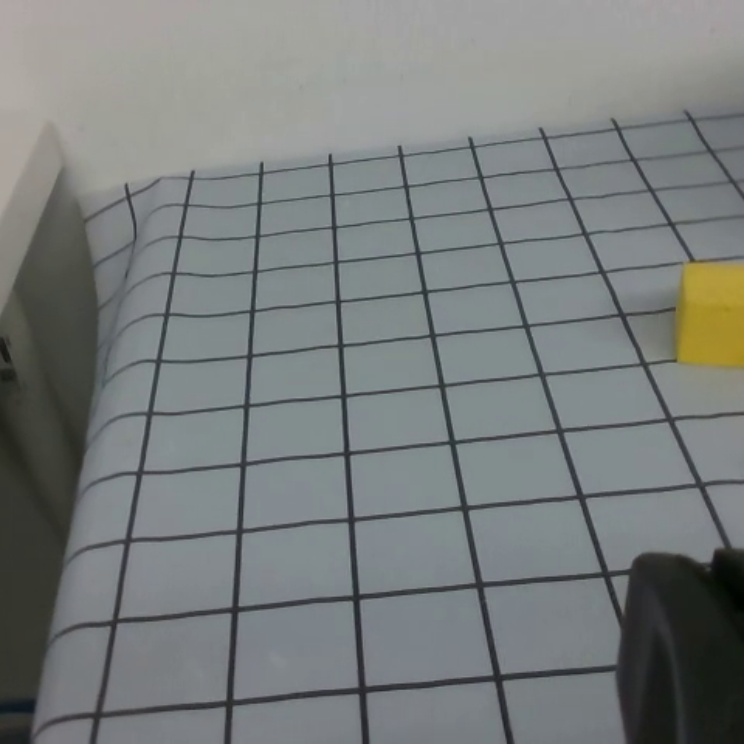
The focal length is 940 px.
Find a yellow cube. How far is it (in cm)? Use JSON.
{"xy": [721, 312], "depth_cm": 45.0}
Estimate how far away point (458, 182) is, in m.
0.65
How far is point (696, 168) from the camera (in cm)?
63.0
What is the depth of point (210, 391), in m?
0.50
